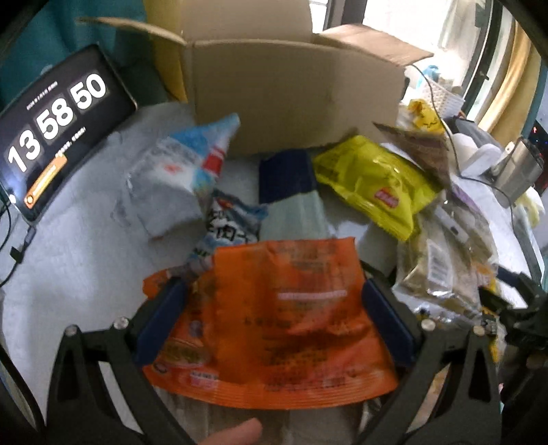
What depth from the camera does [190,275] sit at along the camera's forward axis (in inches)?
4.38

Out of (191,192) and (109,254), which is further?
(109,254)

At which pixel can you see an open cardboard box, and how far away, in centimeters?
(291,92), 17.4 centimeters

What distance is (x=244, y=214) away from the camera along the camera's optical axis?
0.567 feet

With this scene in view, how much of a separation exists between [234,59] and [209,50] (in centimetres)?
2.4

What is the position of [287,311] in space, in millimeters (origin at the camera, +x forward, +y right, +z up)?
(96, 7, -44)

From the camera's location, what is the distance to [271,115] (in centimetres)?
18.3

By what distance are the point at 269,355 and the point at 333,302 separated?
41 mm

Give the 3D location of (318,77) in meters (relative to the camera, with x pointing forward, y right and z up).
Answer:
(0.169, 0.045, 0.142)

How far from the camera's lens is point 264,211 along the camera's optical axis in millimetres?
176

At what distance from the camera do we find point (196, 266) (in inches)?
4.48

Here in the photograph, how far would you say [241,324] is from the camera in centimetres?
9.5

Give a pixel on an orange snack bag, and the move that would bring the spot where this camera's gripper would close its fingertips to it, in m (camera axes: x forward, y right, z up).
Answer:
(284,325), offset (-0.038, 0.006, -0.015)

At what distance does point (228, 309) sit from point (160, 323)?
3.7 cm

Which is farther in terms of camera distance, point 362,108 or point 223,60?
point 362,108

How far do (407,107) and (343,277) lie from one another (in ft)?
1.177

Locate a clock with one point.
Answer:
[55, 130]

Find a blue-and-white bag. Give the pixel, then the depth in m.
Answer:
(178,178), 0.122 m

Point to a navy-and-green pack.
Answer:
[291, 199]

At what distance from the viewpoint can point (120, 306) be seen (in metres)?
0.147

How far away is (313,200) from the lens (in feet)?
0.539

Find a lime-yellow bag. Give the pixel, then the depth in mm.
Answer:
[370, 185], 162 mm

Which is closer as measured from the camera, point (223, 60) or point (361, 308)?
point (361, 308)
